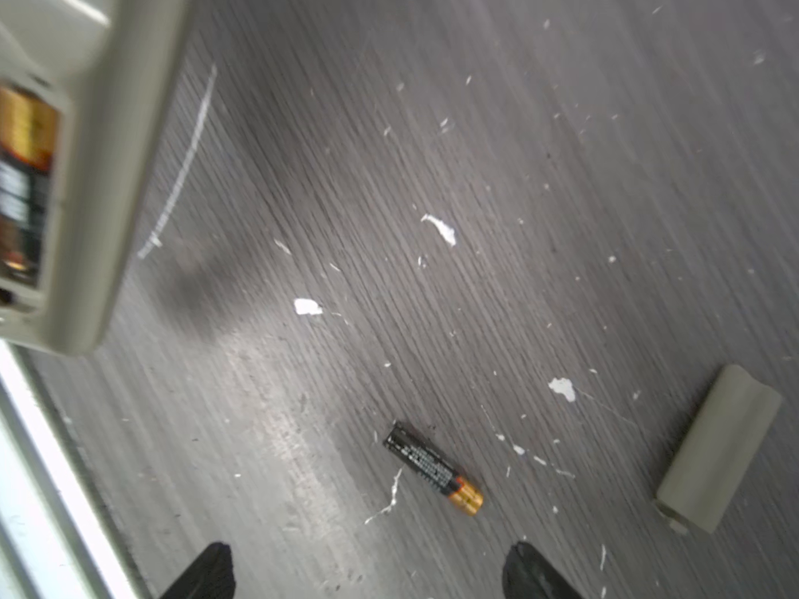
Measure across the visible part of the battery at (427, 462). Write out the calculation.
True size: about 4.3 cm
Opposite edges: (391, 432), (480, 506)
Size in pixels = sqrt((480 - 391)^2 + (506 - 432)^2) = 116 px
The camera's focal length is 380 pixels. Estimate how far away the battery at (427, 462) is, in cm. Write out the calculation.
Distance from the camera = focal length * true size / size in pixels = 380 * 4.3 / 116 = 14.1 cm
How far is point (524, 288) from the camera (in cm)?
15.0
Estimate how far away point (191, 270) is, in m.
0.160
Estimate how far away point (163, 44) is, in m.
0.072
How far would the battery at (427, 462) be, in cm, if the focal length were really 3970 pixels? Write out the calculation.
Distance from the camera = focal length * true size / size in pixels = 3970 * 4.3 / 116 = 147.2 cm
